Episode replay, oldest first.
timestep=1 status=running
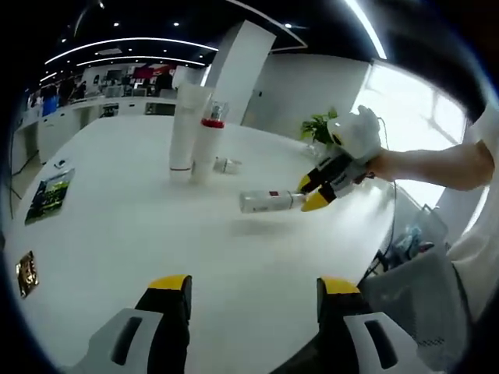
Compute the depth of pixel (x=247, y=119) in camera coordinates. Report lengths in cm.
335.5

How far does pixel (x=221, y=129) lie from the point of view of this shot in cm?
27.2

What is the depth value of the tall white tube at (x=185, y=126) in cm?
23.1

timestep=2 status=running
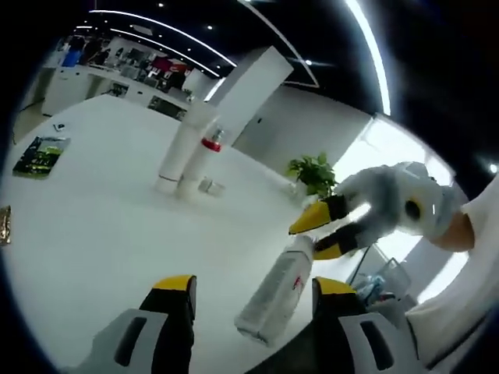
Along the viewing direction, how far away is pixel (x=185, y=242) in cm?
23.8

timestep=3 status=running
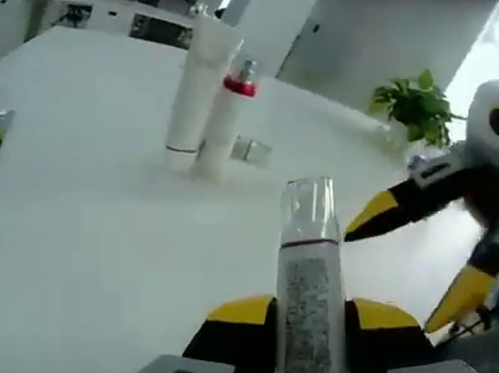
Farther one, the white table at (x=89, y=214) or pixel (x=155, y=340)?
white table at (x=89, y=214)

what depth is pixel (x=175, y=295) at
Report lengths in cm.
20.7

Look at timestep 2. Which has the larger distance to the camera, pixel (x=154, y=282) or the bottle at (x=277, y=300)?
pixel (x=154, y=282)

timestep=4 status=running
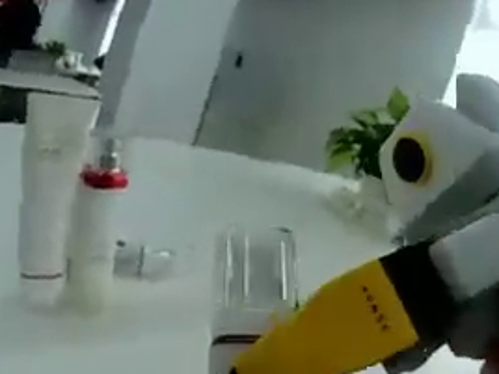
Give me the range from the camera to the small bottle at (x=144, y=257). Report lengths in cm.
42.1

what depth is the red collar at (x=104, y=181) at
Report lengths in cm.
31.3

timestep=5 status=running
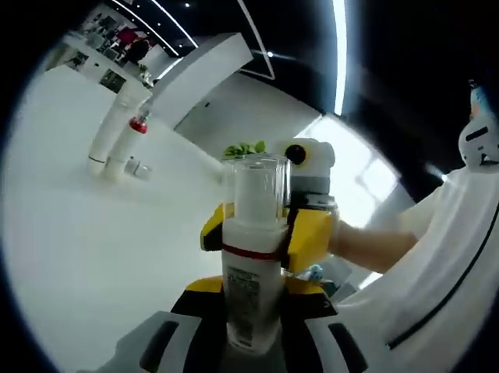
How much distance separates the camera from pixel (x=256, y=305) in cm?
7.4

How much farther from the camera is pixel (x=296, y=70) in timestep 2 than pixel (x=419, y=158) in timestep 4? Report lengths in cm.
229.8

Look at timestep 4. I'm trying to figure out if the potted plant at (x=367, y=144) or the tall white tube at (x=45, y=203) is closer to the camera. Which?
tall white tube

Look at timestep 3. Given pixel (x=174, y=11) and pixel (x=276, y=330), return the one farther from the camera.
pixel (x=174, y=11)

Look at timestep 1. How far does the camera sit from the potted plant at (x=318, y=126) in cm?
89.7

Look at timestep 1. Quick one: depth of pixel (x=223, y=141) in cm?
63.7

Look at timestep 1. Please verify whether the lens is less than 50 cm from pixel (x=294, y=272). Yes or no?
yes

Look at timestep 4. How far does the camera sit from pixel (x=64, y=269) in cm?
32.1

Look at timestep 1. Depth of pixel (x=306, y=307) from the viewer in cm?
17.5

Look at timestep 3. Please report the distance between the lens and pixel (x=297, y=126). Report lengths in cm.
71.0

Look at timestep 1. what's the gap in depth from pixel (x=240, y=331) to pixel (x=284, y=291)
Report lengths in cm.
5.9

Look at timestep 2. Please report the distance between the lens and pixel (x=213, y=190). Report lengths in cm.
41.0

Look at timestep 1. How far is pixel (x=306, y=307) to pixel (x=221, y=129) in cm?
31.3

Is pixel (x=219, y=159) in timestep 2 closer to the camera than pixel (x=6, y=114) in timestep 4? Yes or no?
yes

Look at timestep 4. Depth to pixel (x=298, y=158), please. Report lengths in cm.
303.3

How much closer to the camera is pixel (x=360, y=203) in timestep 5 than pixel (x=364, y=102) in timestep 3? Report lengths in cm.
49.1

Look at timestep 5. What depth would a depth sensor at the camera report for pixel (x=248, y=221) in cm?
7.5

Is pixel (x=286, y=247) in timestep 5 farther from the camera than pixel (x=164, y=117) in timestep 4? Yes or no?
no

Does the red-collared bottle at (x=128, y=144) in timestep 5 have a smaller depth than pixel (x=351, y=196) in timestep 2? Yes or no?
no

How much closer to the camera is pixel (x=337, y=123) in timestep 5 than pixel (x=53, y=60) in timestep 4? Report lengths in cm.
72.0

